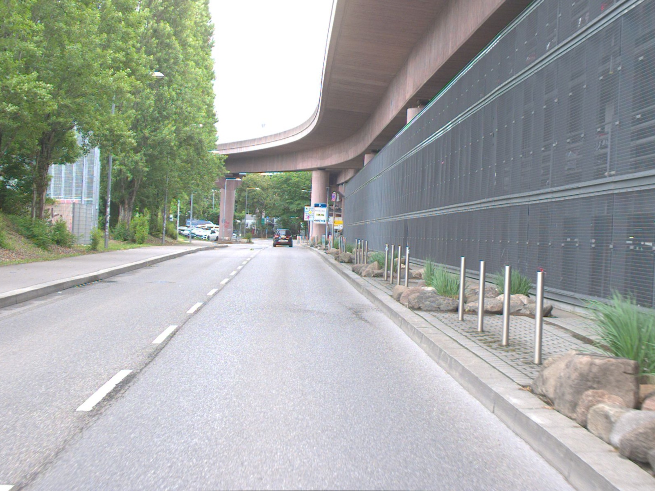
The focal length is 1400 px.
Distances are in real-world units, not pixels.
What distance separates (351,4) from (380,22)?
438 cm

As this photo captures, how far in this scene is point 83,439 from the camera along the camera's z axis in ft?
32.3

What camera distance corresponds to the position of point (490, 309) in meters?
22.0

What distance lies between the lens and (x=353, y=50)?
239ft

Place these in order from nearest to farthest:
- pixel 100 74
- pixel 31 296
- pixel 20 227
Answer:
pixel 31 296
pixel 100 74
pixel 20 227

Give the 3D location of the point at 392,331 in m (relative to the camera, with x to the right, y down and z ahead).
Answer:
(0.93, 1.21, 19.92)

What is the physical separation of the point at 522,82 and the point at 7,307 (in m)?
13.6

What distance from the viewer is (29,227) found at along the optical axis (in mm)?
58691

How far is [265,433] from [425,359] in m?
5.92

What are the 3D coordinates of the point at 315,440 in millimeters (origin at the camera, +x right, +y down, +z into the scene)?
(-85, 1381, 9990)

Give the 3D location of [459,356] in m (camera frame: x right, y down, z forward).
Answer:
(1.38, 1.15, 14.72)

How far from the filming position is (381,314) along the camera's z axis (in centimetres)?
2323

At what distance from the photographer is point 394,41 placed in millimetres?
67622

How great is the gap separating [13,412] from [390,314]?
41.0ft

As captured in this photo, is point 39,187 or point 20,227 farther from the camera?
point 39,187

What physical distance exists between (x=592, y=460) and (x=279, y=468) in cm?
194

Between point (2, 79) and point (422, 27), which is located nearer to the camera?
point (2, 79)

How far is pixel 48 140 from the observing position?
5194 cm

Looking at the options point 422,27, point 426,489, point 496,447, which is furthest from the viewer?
point 422,27

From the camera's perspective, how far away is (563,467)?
8.74m

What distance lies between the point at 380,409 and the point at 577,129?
1416cm

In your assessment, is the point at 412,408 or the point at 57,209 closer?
the point at 412,408

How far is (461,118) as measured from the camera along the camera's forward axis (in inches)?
1733
